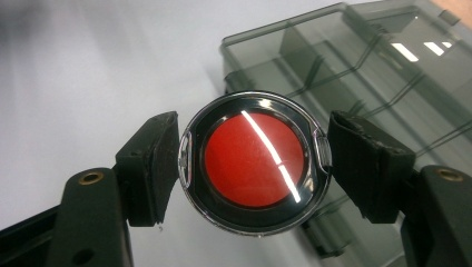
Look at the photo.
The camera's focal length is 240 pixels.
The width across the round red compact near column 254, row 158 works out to 5.3 centimeters.
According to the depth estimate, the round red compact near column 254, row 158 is 8.6 centimeters from the camera.
